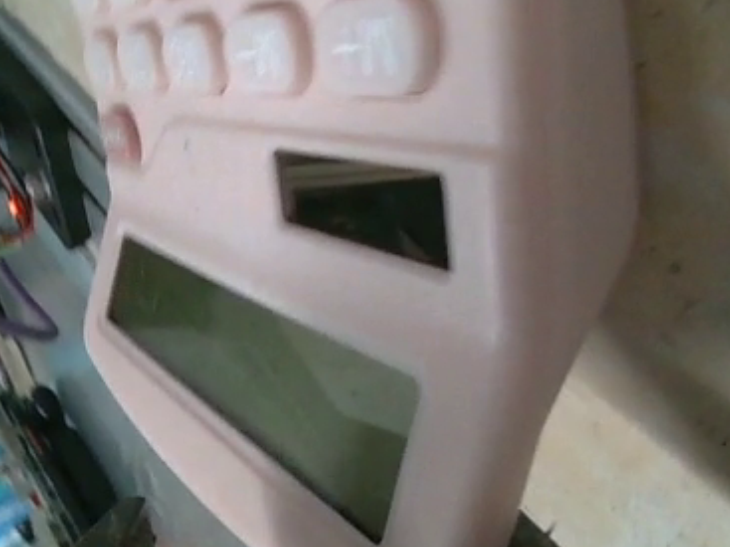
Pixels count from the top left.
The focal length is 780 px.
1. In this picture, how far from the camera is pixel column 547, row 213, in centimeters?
6.9 centimeters.
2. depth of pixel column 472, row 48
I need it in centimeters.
6.7 centimeters.
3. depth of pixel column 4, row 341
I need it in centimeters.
77.9 centimeters.
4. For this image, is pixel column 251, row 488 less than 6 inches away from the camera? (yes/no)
Yes.
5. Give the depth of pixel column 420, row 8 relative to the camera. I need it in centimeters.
6.9 centimeters.
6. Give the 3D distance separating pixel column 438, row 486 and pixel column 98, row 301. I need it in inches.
4.1 inches.
